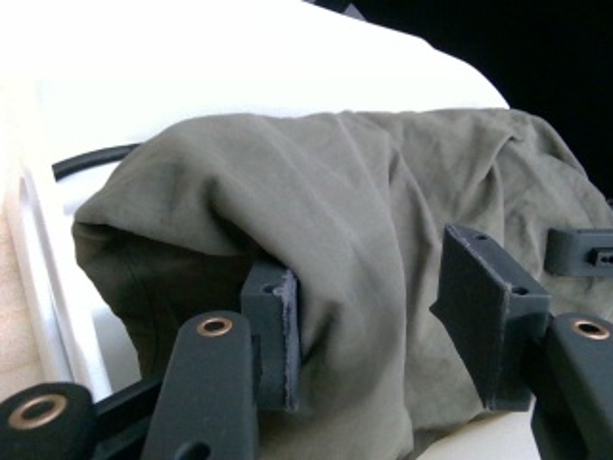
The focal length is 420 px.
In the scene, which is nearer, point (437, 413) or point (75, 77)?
point (437, 413)

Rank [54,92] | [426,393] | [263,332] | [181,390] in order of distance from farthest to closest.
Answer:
[54,92]
[426,393]
[263,332]
[181,390]

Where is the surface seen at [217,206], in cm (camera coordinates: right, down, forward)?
(-1.8, -0.5, 8.7)

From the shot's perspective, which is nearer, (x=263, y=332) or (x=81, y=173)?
(x=263, y=332)

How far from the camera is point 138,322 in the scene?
0.10m

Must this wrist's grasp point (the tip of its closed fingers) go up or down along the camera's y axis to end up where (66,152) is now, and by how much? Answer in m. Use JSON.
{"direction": "up", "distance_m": 0.042}

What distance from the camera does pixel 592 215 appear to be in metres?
0.21

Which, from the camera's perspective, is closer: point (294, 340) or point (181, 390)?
point (181, 390)

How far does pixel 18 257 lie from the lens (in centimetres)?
15.6

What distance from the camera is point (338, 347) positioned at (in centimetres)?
9.0

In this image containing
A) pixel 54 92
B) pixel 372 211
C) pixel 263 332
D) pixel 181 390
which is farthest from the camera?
pixel 54 92

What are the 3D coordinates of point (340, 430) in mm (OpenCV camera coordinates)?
(8, 45, 93)

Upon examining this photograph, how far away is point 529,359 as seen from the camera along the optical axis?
7.2 centimetres

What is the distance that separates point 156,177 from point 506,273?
73mm

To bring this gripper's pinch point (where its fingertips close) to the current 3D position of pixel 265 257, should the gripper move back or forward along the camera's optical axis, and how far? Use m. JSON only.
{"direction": "back", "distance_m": 0.022}

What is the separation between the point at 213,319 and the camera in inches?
2.90

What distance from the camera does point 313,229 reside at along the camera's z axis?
94 millimetres

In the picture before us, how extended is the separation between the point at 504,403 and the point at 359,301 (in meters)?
0.04

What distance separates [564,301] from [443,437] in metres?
0.10

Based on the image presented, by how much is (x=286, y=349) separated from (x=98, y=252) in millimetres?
49

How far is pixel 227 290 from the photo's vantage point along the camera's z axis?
0.10 meters

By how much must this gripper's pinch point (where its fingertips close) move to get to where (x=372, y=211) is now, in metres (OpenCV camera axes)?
(0.002, -0.013, 0.014)

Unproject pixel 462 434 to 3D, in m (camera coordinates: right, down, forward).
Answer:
(0.073, 0.095, 0.188)

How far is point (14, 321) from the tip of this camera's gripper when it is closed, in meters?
0.13

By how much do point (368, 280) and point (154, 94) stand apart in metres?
0.18

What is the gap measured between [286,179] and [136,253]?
0.04m

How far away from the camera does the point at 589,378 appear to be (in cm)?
5.4
